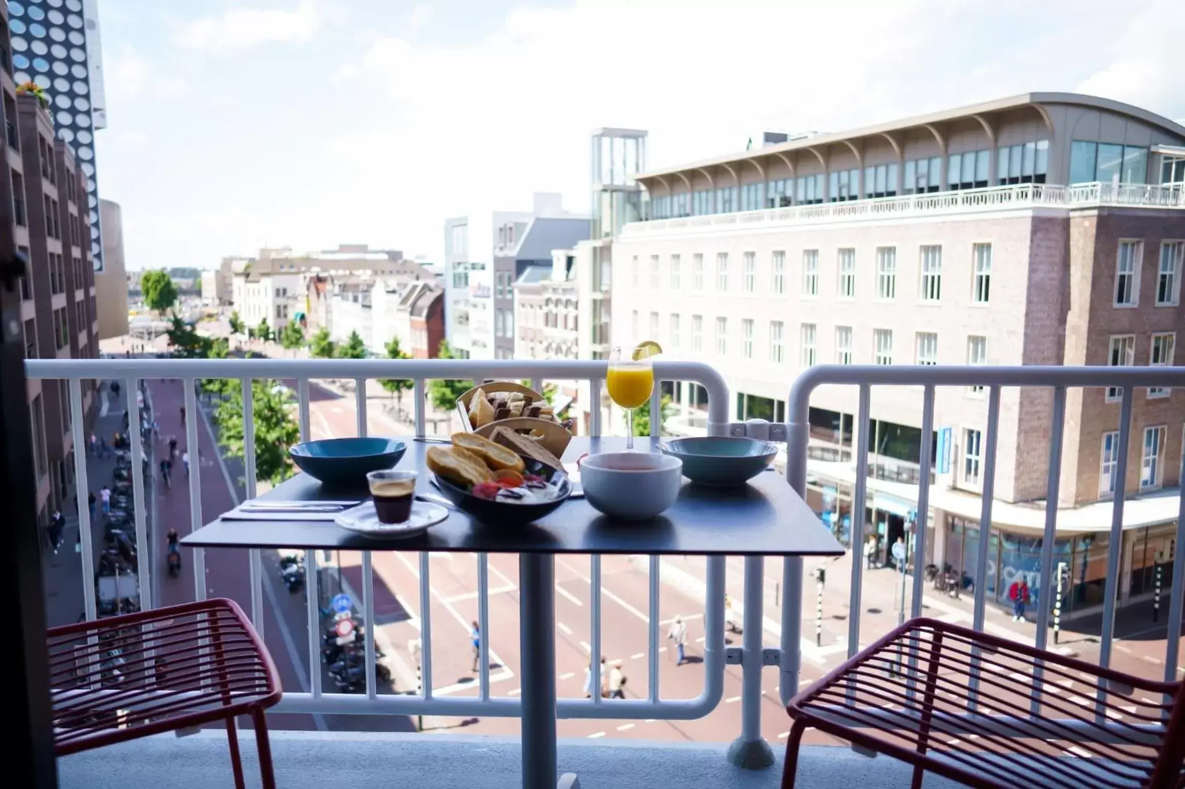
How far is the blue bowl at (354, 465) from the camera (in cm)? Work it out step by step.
Edges: (289, 454), (406, 448)
Physical size ~ 16.2 cm
Size in the image = sqrt((406 - 289)**2 + (454 - 448)**2) = 117 px
Focal length ~ 850 px
Distance from the camera = focal length * physical size / size in the image = 850 * 16.2 / 117 = 117.7 cm
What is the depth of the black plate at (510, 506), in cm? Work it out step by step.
Edges: (444, 497), (567, 478)
Physical size ~ 13.7 cm
Size in the image = sqrt((567 - 444)**2 + (497 - 478)**2) = 124 px
Distance from the camera = focal length * physical size / size in the image = 850 * 13.7 / 124 = 93.9 cm
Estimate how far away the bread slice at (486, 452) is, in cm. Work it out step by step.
Edges: (452, 434), (523, 472)
Physical size ~ 9.8 cm
Size in the image = sqrt((523 - 452)**2 + (472 - 434)**2) = 81 px
Distance from the camera = focal length * physical size / size in the image = 850 * 9.8 / 81 = 102.8 cm
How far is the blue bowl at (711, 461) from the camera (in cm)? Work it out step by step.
Edges: (659, 447), (777, 451)
Physical size ~ 16.1 cm
Size in the image = sqrt((777 - 659)**2 + (451 - 447)**2) = 118 px
Distance from the camera = focal length * physical size / size in the image = 850 * 16.1 / 118 = 116.0 cm
